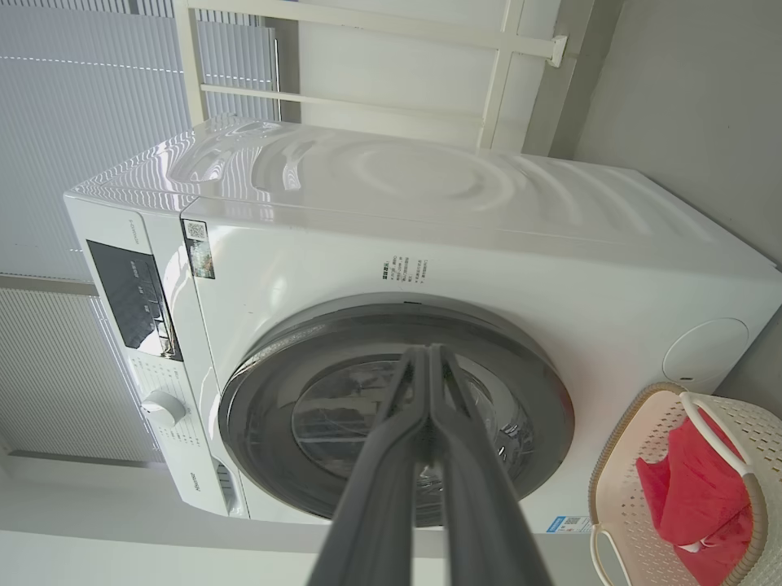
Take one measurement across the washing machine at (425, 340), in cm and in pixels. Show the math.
Actual span ≈ 76.8 cm
Edges: (101, 300), (722, 377)
Span in the image = sqrt((722 - 101)^2 + (377 - 300)^2) = 626 px
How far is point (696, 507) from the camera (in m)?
0.459
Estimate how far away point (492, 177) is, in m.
0.624
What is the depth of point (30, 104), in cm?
119.2
